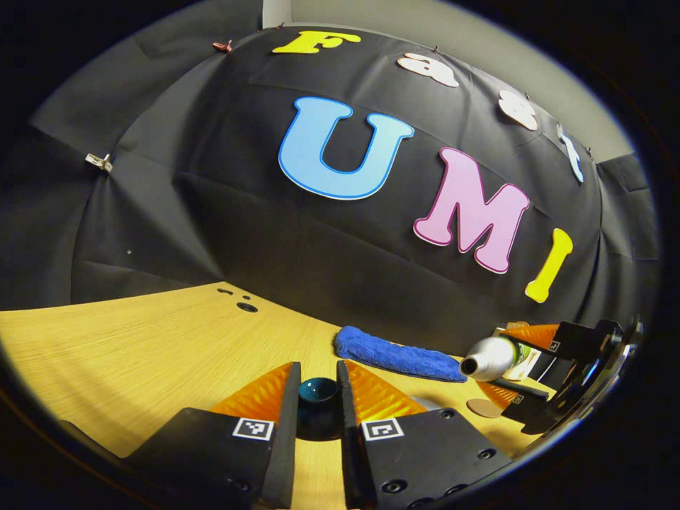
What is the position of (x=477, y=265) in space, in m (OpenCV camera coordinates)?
(0.385, 0.030, 0.551)

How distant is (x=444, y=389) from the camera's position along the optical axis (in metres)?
0.34

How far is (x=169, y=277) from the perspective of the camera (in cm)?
52.5

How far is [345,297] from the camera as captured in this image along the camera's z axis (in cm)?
58.8

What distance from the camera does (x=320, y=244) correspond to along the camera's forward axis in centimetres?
56.4

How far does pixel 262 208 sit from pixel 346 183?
0.22 meters

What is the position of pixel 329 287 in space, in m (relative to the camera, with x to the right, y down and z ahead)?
(-0.026, 0.098, 0.586)

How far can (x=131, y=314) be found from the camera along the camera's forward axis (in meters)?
0.21

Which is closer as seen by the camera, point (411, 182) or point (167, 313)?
point (167, 313)

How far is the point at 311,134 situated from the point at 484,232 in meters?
0.55

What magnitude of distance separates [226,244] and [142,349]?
45.2 centimetres

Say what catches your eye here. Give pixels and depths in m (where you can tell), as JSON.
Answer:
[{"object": "blue cloth", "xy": [395, 353], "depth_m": 0.432}, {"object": "round brown coaster", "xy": [484, 407]}, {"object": "light wooden table", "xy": [151, 346], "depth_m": 0.174}]

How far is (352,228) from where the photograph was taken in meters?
0.55

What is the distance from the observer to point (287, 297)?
604 millimetres

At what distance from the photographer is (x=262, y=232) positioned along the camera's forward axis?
563 millimetres

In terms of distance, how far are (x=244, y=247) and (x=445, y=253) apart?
54.0 centimetres

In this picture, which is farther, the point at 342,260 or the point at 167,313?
the point at 342,260

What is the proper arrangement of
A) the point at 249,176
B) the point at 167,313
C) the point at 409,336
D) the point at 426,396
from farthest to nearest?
1. the point at 409,336
2. the point at 249,176
3. the point at 426,396
4. the point at 167,313
